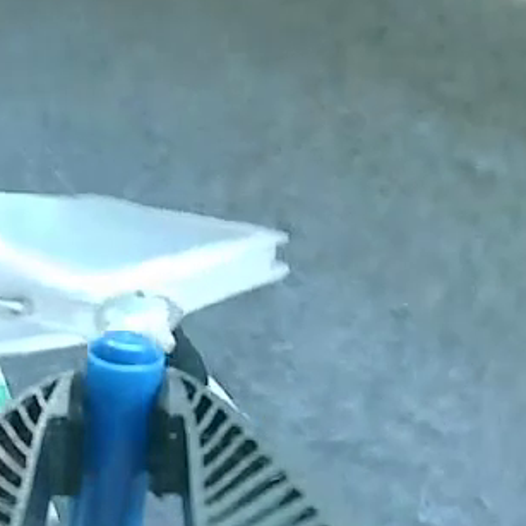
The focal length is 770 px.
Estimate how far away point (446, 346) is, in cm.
35.6
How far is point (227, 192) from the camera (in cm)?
42.1
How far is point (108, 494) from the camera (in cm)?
12.8
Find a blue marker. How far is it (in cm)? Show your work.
Position in the image: (125, 369)
Edge pixels: (81, 492), (144, 500)
Span in the image = sqrt((144 - 81)^2 + (500 - 492)^2) = 64 px
Actual span: about 1.1 cm
Depth = focal length * actual span / span in the image = 770 * 1.1 / 64 = 13.2 cm
